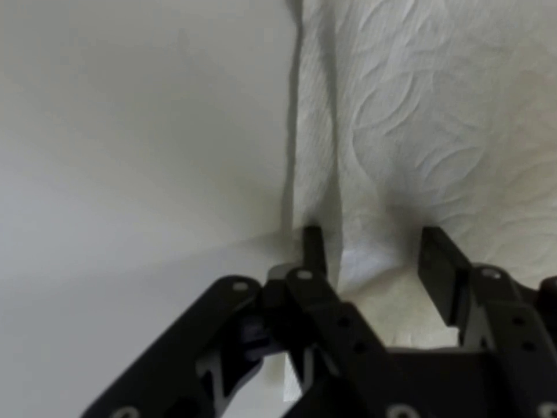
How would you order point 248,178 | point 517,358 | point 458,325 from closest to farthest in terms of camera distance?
point 517,358 < point 458,325 < point 248,178

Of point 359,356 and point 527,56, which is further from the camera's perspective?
point 527,56

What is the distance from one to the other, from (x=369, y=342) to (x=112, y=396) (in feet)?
0.170

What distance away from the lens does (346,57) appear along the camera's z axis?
145 millimetres

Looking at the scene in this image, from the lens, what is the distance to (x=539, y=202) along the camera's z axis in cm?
16.4

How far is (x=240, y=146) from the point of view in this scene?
0.508 ft

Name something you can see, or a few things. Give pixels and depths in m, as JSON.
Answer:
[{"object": "white paper towel", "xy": [501, 144], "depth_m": 0.156}]

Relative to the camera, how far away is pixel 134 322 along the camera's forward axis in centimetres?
18.0

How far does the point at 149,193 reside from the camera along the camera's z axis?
0.526 ft

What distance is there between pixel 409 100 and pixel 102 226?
0.123 metres

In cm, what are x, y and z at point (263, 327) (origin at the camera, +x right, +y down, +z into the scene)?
(-0.4, 3.2, 11.6)

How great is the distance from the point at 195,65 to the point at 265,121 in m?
0.030

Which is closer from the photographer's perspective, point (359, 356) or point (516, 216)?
point (359, 356)

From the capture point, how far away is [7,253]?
0.551ft

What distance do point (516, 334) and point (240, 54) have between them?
0.378ft

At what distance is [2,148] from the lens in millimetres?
154

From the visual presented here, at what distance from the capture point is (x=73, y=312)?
6.98 inches

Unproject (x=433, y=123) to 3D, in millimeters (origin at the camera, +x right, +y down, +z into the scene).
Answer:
(56, -31, 153)
